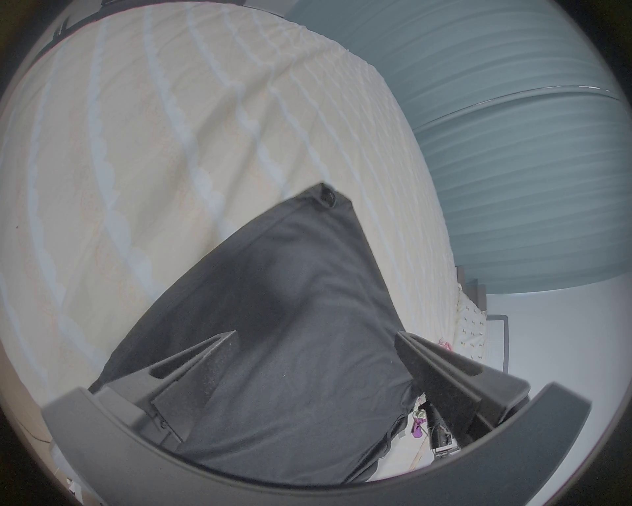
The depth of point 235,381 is 118 millimeters.
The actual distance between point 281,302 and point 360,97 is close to 549 millimeters.
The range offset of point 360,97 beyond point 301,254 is 191 millimeters.
